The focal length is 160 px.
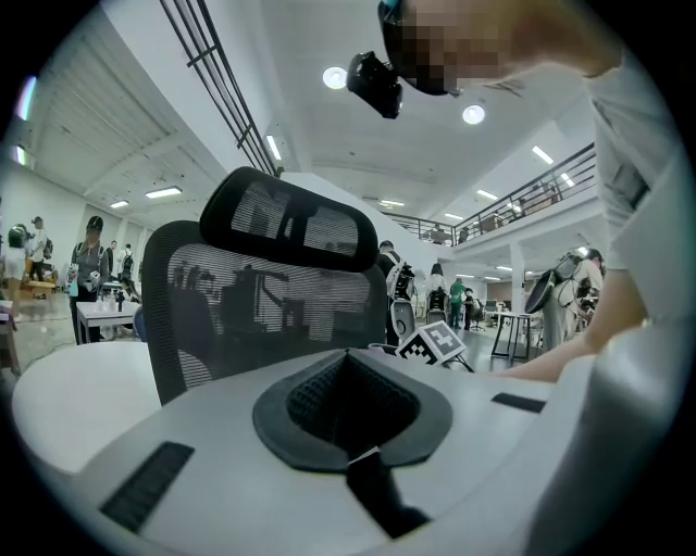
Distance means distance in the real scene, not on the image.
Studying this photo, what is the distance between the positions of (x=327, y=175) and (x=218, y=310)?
7.42 meters

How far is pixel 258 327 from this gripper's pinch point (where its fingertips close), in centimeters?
21.9

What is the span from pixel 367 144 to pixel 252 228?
598.3cm

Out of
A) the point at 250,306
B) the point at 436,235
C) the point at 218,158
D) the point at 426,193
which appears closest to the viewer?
the point at 250,306

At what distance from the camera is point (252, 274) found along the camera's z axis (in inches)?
9.95

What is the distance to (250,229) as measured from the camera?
0.23 meters

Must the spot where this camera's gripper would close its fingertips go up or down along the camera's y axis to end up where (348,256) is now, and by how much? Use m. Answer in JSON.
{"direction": "up", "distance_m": 0.088}

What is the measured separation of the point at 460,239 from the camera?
5085 millimetres

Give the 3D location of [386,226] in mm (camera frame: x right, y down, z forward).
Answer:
(851, -1002, 3326)

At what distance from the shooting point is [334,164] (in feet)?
18.35

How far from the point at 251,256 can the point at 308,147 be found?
6.27 m

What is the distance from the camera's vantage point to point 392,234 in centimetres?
331.6

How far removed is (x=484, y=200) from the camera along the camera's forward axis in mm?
5419

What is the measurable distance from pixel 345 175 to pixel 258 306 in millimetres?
7206

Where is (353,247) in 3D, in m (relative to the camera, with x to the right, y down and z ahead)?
(0.016, -0.055, 0.336)

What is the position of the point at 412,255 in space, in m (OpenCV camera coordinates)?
(1.427, -0.384, 3.352)

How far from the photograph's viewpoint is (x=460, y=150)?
371.8cm

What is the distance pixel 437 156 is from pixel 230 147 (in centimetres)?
576.2

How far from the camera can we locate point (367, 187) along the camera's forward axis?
670.6cm

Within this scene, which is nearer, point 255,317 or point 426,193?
point 255,317

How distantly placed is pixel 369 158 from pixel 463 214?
5.47 metres

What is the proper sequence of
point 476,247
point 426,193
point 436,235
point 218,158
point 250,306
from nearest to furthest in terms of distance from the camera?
point 250,306
point 218,158
point 476,247
point 436,235
point 426,193

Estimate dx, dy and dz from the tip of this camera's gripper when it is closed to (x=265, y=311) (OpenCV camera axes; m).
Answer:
(-0.148, 0.013, 0.154)

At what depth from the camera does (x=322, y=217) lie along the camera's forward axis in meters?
0.31

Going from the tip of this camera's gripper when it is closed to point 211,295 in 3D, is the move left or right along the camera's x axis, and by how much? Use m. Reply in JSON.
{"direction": "left", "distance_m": 0.214}

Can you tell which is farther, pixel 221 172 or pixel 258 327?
pixel 221 172
